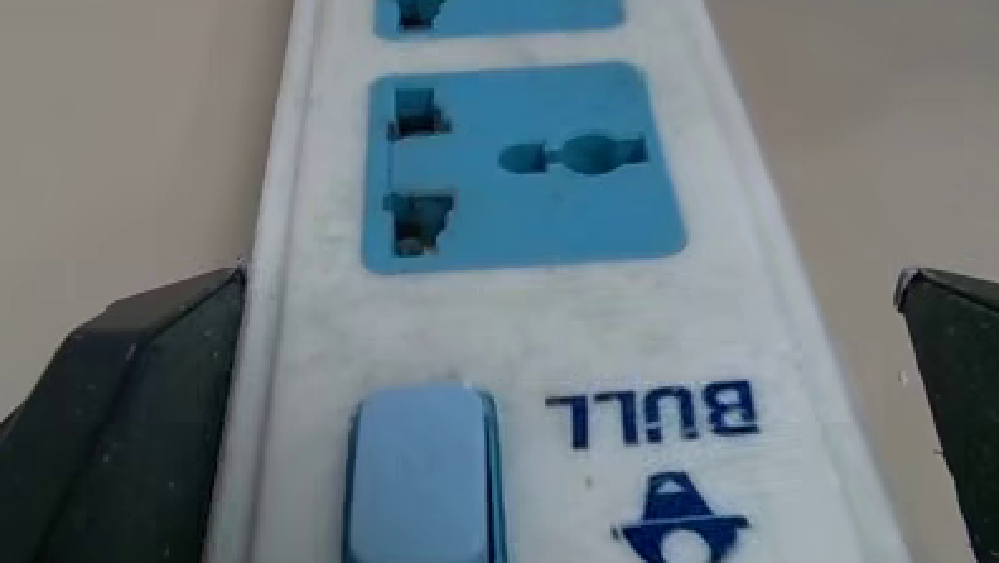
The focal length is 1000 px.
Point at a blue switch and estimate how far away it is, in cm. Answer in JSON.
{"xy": [420, 478], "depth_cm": 7.9}
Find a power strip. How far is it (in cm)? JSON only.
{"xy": [556, 536], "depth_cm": 7.9}
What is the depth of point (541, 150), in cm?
11.2
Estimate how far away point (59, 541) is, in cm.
6.2
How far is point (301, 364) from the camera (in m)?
0.091
